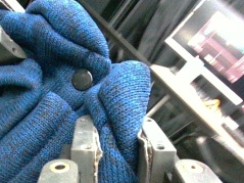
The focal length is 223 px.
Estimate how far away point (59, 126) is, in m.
0.106
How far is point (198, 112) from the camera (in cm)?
95.0
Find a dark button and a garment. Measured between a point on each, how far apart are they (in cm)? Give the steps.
Dark button: at (83, 78), depth ≈ 11.9 cm
Garment: at (5, 124), depth ≈ 11.9 cm
Gap in the image plane ≈ 4.8 cm
Depth gap = 11.9 − 11.9 = 0.0 cm
Distance = √(gap in the image plane² + depth gap²) = √(4.8² + 0.0²) = 4.8 cm
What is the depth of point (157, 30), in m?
1.855
